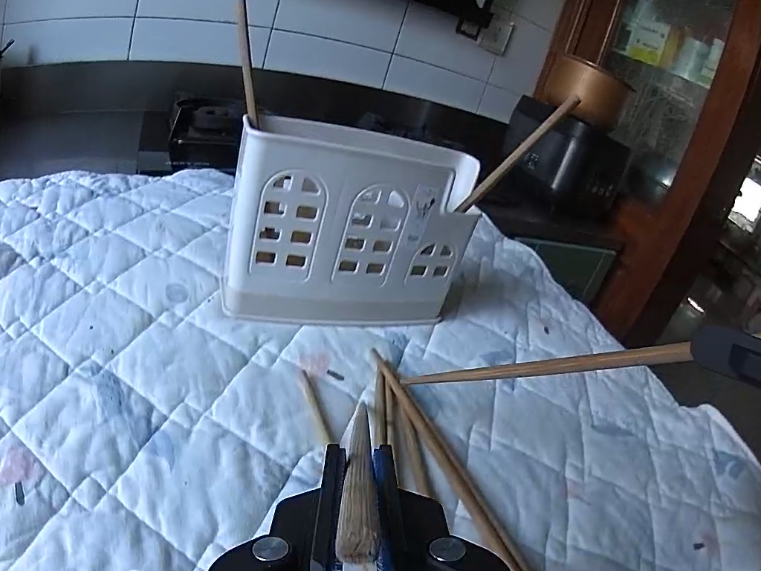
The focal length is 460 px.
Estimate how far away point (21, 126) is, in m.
0.667
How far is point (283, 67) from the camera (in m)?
0.964
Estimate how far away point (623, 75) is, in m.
1.015
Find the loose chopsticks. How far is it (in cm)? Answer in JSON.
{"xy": [435, 444], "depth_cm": 28.5}
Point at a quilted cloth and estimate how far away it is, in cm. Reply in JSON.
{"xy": [59, 383], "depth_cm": 24.4}
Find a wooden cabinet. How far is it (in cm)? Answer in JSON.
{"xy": [675, 47], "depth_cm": 84.0}
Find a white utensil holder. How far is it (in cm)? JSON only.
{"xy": [349, 233], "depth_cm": 31.9}
